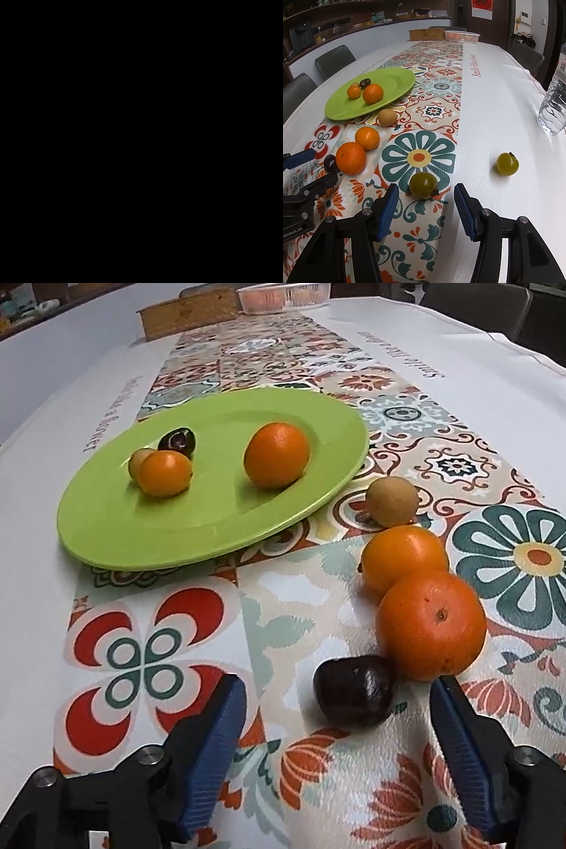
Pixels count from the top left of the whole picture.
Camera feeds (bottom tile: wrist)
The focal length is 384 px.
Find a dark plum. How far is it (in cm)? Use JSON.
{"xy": [355, 689], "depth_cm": 12.0}
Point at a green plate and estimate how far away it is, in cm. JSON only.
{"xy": [105, 535], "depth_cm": 19.1}
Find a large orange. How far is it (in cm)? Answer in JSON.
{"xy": [431, 625], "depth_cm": 12.3}
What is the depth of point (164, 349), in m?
0.619
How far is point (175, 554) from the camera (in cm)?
16.9
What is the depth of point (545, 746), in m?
0.118
